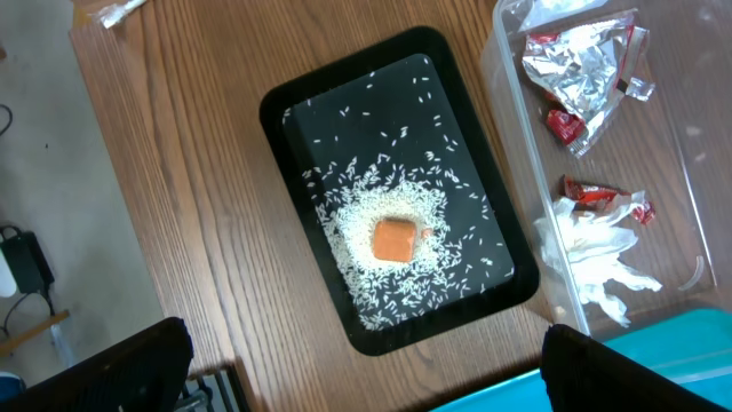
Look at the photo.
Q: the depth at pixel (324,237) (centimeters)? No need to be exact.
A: 39
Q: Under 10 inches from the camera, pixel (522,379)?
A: No
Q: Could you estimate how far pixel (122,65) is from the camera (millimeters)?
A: 398
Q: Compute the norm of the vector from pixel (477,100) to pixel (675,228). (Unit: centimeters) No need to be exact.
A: 23
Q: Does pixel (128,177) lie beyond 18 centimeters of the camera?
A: Yes
